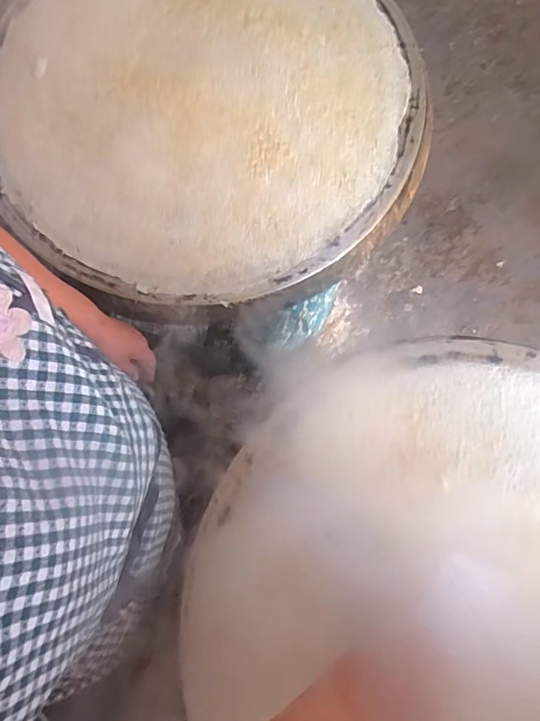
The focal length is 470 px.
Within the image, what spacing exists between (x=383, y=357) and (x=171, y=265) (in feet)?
0.96

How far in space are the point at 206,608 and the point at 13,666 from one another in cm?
33.3

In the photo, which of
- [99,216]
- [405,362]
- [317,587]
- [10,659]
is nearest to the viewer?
[10,659]

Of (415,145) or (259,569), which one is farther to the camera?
(415,145)

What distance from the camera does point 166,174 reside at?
25.11 inches

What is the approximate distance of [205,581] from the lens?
0.51 m

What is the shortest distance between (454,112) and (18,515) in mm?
1719

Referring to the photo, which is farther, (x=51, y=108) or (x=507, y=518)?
(x=51, y=108)

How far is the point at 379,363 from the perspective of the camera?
56.2cm

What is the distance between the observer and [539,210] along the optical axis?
147.6 centimetres

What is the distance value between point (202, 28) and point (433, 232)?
95.9 cm

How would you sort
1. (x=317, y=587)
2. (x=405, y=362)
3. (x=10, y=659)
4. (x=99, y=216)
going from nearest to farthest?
(x=10, y=659) < (x=317, y=587) < (x=405, y=362) < (x=99, y=216)

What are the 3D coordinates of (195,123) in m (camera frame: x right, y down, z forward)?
(-0.103, -0.316, 0.645)

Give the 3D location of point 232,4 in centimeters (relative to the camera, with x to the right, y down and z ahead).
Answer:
(-5.7, -51.1, 70.0)

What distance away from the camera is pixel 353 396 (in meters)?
0.55

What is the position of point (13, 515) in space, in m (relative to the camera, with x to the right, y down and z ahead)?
(-0.117, 0.071, 0.208)

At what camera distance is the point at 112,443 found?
29.8 centimetres

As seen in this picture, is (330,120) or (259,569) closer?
(259,569)

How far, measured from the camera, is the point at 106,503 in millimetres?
298

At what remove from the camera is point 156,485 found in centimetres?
40.5

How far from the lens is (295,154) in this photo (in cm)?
64.3

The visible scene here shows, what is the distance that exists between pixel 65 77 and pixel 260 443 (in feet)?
1.92

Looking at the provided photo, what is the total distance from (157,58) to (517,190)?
122.4cm
